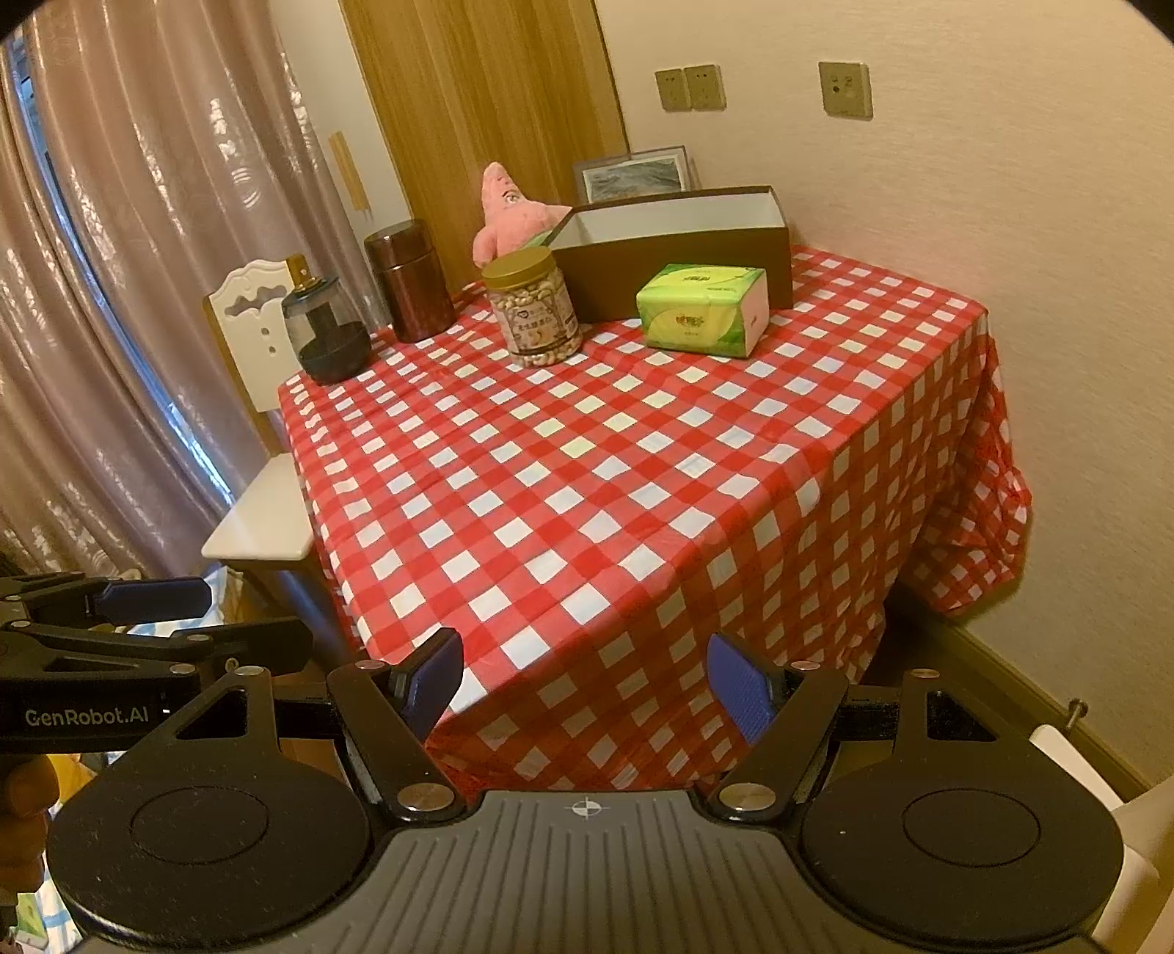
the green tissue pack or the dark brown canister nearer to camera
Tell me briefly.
Going with the green tissue pack.
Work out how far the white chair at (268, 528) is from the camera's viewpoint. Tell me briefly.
About 115.6 centimeters.
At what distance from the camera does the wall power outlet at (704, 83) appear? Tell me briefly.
Somewhere near 74.9 centimeters.
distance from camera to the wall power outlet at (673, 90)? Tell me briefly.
81.3 centimeters.
